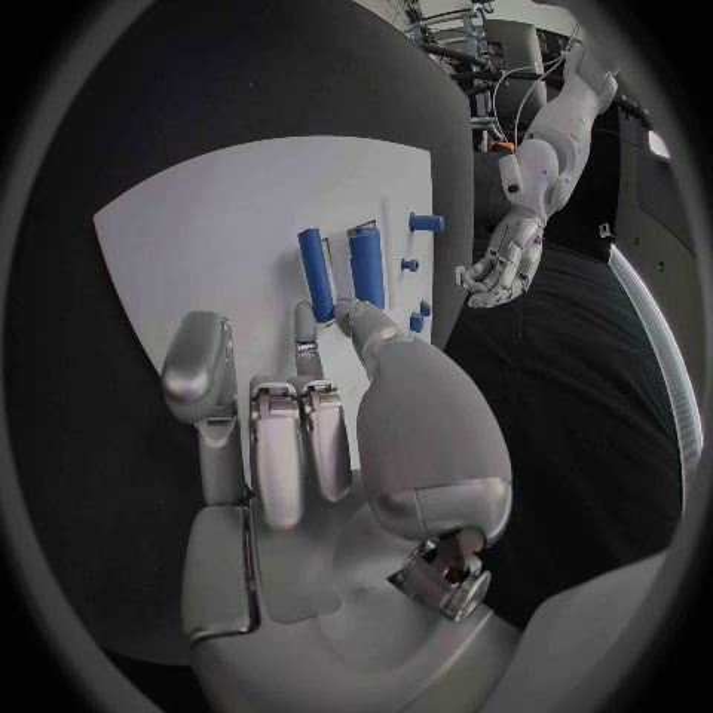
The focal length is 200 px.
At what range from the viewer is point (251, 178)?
3.93 inches

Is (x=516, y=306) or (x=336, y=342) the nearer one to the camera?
(x=336, y=342)

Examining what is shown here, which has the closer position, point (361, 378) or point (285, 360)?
point (285, 360)

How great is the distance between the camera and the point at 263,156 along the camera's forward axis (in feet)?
0.33

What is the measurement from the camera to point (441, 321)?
470mm

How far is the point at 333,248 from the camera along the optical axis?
5.85 inches

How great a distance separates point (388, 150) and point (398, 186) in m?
0.04

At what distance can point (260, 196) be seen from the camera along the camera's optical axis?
0.355ft

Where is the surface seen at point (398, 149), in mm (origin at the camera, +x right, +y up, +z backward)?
(58, 206, -195)

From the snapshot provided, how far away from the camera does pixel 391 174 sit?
19.5cm

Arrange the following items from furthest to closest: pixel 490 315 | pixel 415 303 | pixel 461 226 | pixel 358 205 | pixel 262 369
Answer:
pixel 490 315 > pixel 461 226 > pixel 415 303 > pixel 358 205 > pixel 262 369

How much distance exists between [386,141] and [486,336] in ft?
3.38

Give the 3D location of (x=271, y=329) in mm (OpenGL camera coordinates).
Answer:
(-60, 16, -140)

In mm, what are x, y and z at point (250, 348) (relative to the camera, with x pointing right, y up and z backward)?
(-71, 4, -130)

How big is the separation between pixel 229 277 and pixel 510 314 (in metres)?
1.39

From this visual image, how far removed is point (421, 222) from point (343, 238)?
0.440 ft

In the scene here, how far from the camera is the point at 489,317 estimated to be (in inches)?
39.99

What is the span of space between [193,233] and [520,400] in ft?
3.43

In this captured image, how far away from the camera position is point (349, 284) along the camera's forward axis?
0.17m

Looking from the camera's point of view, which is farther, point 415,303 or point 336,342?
point 415,303

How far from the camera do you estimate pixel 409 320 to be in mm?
299

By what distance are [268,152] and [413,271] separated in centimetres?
18.9

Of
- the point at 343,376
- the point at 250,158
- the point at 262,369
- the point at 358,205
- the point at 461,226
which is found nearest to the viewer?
the point at 250,158
